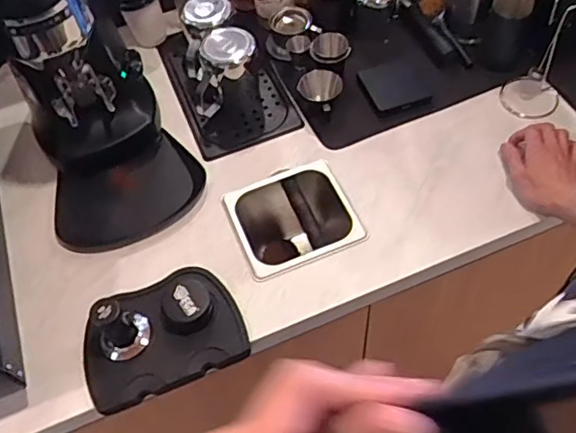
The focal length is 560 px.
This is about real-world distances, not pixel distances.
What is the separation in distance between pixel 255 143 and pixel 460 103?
0.332m

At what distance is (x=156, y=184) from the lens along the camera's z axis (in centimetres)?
87.6

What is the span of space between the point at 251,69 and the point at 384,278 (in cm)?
43.7

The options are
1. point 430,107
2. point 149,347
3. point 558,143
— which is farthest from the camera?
point 430,107

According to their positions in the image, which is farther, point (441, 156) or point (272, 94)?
point (272, 94)

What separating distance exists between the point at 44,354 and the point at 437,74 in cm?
74.1

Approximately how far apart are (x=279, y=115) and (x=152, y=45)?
310 millimetres

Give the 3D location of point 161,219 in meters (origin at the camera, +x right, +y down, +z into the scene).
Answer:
(-0.190, 0.005, 0.843)

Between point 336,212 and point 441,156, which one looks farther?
point 336,212

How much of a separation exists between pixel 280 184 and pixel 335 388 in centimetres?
66.1

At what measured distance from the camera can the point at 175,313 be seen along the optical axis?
715 millimetres

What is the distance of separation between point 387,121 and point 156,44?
46.6 centimetres

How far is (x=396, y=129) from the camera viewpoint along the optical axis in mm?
887

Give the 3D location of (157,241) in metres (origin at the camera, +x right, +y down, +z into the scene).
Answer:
(-0.185, 0.035, 0.799)

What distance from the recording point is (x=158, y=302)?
75.5cm

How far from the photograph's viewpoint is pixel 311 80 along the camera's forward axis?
0.887 m

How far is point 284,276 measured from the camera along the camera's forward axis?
29.96 inches

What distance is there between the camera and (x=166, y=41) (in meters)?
1.058

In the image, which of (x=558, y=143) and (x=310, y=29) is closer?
(x=558, y=143)

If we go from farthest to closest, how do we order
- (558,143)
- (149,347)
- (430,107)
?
(430,107)
(558,143)
(149,347)

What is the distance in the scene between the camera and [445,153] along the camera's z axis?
86.4cm

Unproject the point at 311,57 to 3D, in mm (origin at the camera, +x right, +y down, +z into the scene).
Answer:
(38, -256, 909)

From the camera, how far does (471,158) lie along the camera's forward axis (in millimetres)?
855
